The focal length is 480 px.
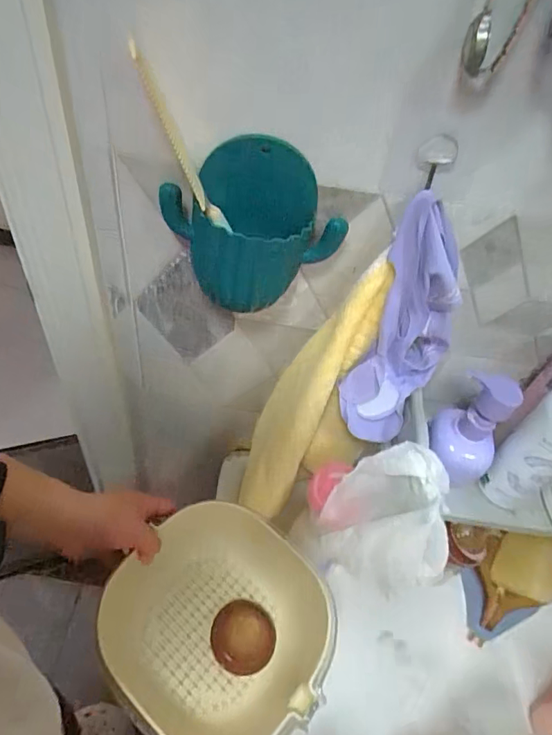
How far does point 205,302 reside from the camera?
0.456 m

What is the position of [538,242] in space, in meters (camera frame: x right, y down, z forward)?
(0.200, -0.096, 0.378)

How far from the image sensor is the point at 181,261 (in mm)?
422

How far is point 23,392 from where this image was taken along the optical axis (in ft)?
1.879

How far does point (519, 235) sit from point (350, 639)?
512mm

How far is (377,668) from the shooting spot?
606mm

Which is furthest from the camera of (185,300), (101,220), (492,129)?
(185,300)

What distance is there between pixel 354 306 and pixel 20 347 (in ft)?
1.251

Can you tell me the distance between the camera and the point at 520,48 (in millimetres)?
268

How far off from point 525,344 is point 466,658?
0.388 m

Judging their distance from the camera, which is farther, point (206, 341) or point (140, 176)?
point (206, 341)

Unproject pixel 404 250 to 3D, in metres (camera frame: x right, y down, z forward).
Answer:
(0.094, -0.088, 0.361)

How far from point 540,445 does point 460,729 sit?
1.238 ft

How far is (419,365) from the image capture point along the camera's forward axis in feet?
1.427

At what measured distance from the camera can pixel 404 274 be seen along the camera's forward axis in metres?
0.375

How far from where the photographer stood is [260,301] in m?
0.401

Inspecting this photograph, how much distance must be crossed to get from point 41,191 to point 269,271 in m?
0.200

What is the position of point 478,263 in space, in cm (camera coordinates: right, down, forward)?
(16.4, -8.6, 40.1)

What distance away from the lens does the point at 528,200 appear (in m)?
0.348

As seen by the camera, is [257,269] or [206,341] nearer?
[257,269]

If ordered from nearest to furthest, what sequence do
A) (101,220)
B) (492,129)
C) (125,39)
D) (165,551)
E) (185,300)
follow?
(125,39)
(492,129)
(101,220)
(185,300)
(165,551)

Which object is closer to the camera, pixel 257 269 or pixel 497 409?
pixel 257 269

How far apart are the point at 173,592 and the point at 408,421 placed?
11.69 inches
